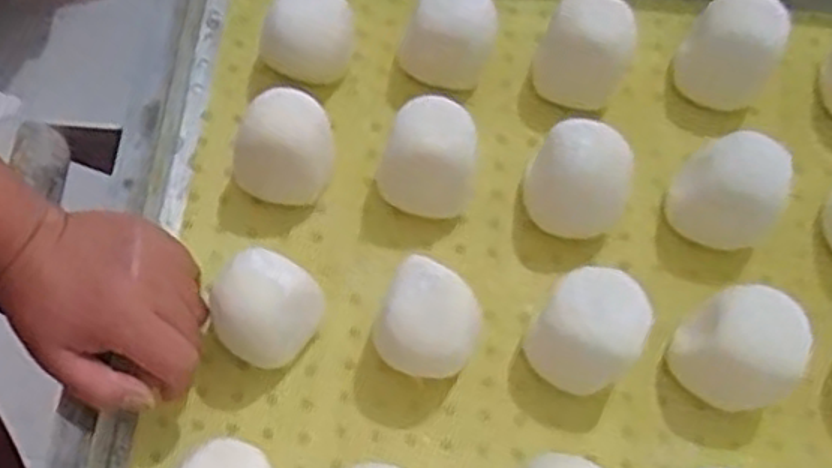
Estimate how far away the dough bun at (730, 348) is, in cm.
50.2
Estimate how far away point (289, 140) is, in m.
0.504
